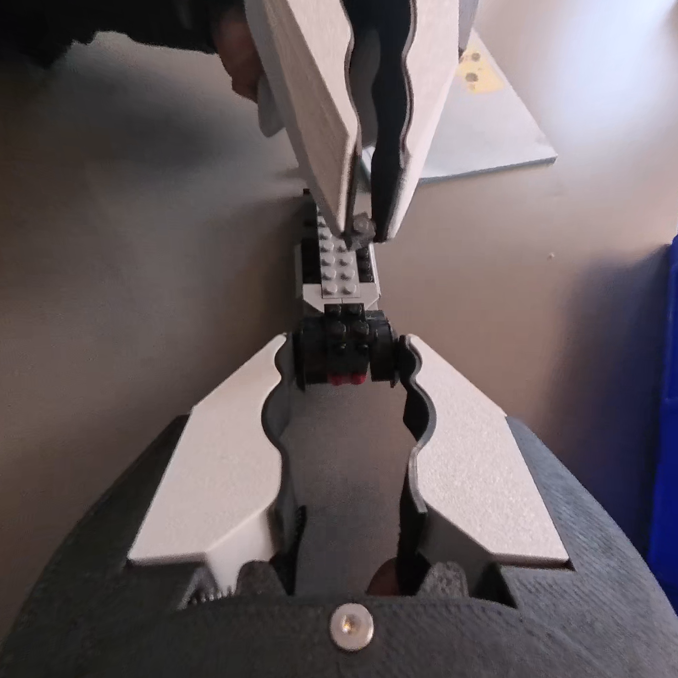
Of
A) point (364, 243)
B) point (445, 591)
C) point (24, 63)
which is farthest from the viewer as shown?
point (24, 63)

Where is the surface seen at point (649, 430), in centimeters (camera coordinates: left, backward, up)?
(-14.9, -16.5, -4.4)

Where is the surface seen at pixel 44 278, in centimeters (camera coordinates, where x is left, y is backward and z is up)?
(13.8, -18.5, 2.7)

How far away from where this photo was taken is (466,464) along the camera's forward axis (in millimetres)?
77

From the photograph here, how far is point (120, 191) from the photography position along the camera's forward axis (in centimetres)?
21.1

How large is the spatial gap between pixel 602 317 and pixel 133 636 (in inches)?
8.99

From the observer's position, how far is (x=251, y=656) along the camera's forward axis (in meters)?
0.044

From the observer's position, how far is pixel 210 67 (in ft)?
0.855

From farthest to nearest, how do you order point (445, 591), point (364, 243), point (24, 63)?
1. point (24, 63)
2. point (364, 243)
3. point (445, 591)

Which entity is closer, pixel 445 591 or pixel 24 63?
pixel 445 591

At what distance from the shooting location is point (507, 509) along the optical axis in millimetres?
67

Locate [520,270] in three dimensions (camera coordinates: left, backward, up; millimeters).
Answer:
(-101, -203, 36)

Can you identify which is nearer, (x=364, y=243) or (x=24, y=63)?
(x=364, y=243)

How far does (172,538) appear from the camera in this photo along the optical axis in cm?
6.3

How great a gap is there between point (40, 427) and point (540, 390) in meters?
0.221

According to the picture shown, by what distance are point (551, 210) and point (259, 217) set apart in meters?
0.171

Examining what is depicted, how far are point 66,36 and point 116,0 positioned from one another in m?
0.053

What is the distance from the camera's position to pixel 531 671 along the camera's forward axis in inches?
1.64

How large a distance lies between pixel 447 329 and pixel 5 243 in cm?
22.0

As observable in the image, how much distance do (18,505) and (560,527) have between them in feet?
0.598

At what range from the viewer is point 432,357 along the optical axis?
0.117m

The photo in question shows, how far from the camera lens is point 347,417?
16.2 cm
